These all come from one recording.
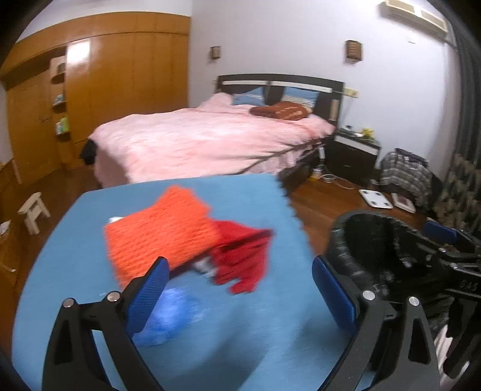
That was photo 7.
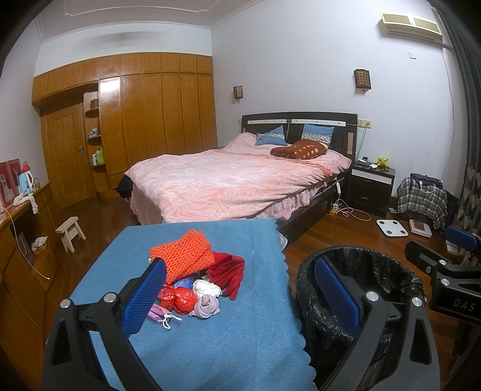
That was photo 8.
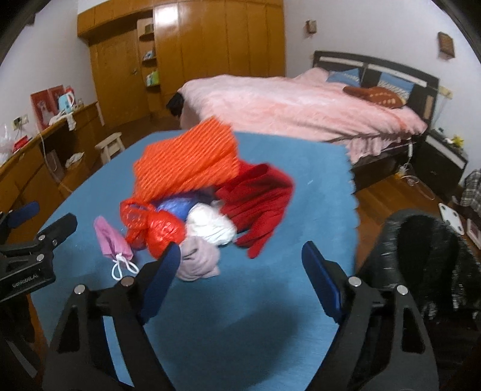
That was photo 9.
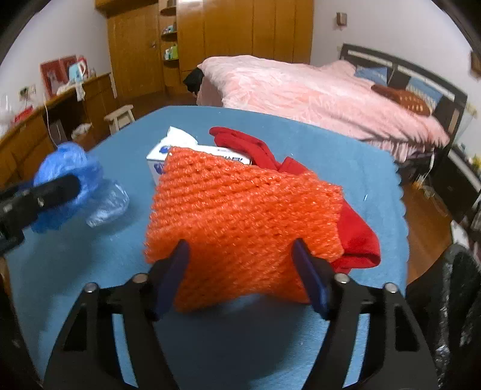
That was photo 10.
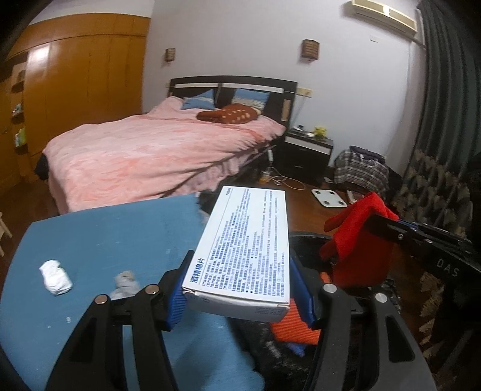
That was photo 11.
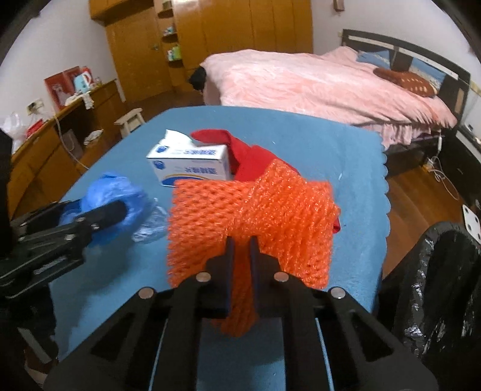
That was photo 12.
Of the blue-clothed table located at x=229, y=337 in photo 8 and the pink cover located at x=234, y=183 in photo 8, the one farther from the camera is the pink cover.
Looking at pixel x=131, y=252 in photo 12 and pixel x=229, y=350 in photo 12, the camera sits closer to pixel x=229, y=350 in photo 12.
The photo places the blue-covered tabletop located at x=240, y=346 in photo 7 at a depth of 0.166m.
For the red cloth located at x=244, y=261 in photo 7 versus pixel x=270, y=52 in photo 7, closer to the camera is the red cloth located at x=244, y=261 in photo 7.
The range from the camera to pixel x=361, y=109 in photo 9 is 0.742m.
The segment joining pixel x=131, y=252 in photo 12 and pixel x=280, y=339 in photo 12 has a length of 0.182m.
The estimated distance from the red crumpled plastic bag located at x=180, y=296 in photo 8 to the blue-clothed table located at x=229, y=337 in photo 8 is 0.122m.
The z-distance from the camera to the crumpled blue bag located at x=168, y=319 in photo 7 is 0.166m.
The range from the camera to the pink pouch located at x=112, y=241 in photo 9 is 0.165m.
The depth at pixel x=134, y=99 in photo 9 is 2.617m.
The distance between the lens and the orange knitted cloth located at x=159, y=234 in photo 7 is 0.204m.
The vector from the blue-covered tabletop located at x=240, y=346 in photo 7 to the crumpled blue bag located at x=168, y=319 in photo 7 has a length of 0.087m.
